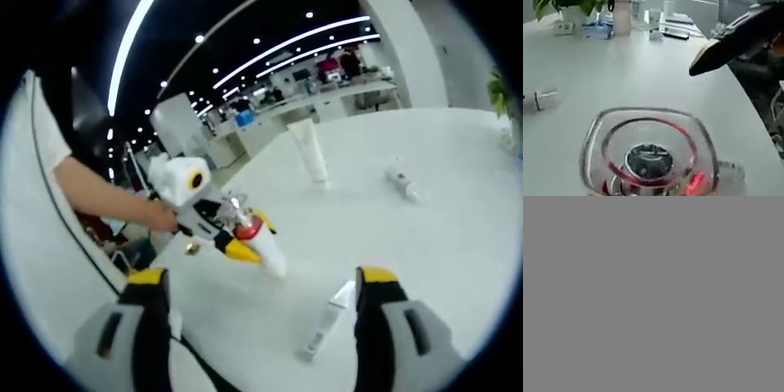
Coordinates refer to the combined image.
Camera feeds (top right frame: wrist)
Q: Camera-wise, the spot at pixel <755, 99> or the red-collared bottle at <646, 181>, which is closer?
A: The red-collared bottle at <646, 181>
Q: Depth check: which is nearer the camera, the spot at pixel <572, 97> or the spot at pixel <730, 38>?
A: The spot at pixel <730, 38>
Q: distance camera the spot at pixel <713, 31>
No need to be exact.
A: 155 cm
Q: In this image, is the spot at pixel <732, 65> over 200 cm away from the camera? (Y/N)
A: N
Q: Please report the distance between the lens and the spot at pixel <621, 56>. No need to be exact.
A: 58 cm
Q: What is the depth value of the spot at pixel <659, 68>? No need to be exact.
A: 53 cm
